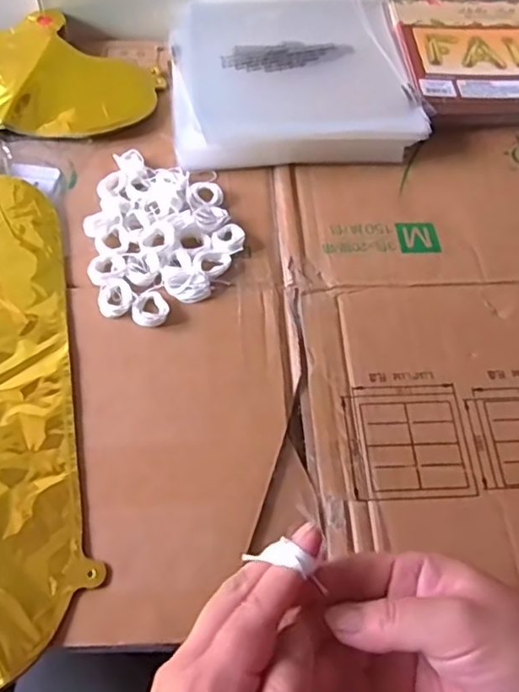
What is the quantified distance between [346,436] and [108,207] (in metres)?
0.269

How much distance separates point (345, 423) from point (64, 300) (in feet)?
0.756

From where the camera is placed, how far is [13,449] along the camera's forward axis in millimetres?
413

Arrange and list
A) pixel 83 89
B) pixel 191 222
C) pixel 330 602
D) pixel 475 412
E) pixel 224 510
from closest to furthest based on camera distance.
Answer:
pixel 330 602 < pixel 224 510 < pixel 475 412 < pixel 191 222 < pixel 83 89

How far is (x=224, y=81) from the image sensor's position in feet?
1.896

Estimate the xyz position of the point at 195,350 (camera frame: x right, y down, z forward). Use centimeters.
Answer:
(-4.8, 0.3, 46.3)

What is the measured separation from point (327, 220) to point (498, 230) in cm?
14.5

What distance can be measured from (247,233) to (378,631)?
1.099ft

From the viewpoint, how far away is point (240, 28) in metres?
0.622

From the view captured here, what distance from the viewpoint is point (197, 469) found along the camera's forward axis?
0.418 m

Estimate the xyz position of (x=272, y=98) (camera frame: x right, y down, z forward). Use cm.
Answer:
(1.2, -23.3, 57.8)

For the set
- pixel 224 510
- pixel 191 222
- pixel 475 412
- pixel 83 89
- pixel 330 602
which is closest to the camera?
pixel 330 602

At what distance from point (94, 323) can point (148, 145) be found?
0.201 m

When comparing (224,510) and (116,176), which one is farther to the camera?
(116,176)

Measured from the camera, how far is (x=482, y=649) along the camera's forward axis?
10.31 inches

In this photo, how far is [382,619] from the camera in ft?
0.905

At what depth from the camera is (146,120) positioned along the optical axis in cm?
58.5

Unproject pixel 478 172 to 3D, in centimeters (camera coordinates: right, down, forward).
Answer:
(20.1, -15.9, 57.4)

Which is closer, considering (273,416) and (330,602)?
(330,602)

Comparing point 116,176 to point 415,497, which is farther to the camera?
point 116,176

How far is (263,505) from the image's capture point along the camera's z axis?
16.10 inches

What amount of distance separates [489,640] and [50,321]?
35.0cm

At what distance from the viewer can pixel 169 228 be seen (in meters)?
0.496
